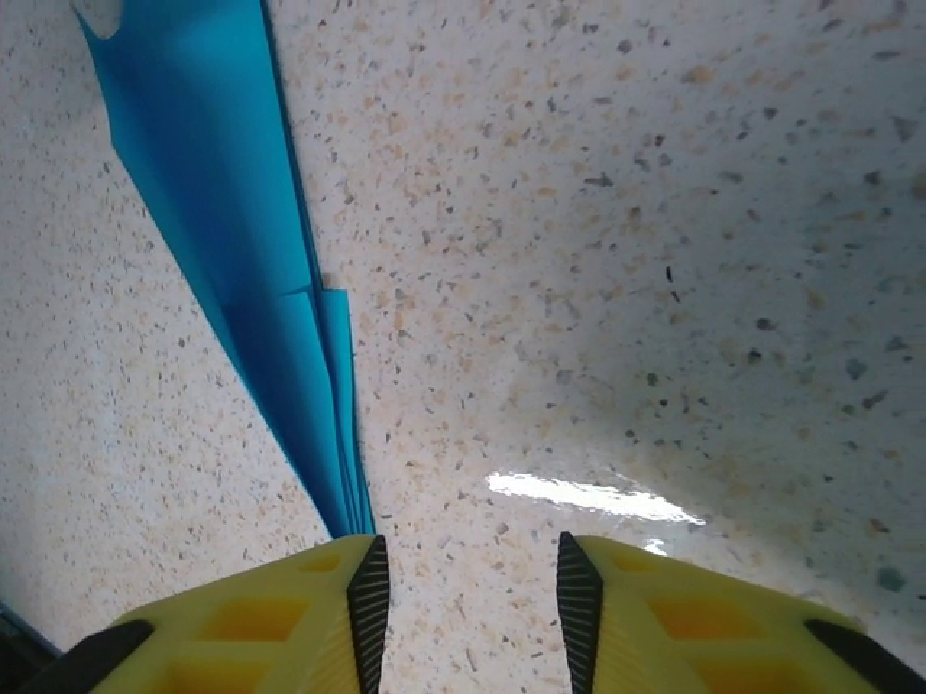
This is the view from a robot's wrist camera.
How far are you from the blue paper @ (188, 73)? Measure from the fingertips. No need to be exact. 16 centimeters away.
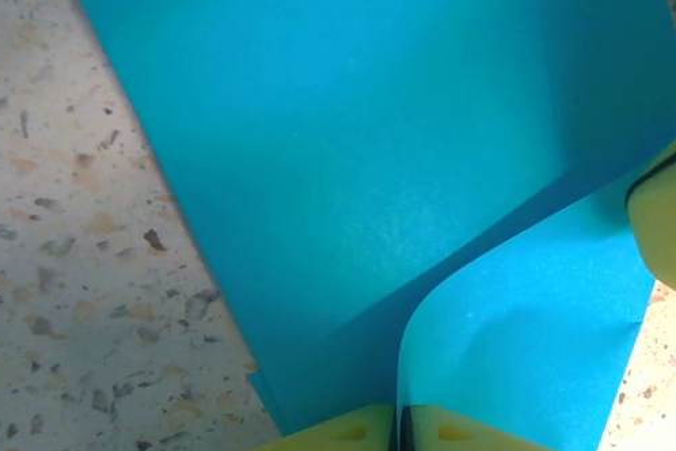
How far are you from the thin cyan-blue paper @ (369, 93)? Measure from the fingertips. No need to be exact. 6 centimeters away.
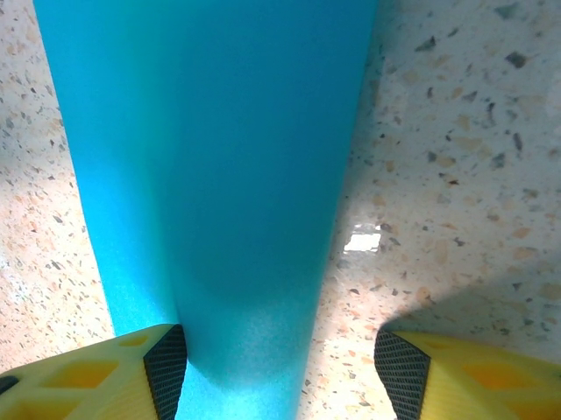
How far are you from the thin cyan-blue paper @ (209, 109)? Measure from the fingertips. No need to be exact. 6 centimeters away.
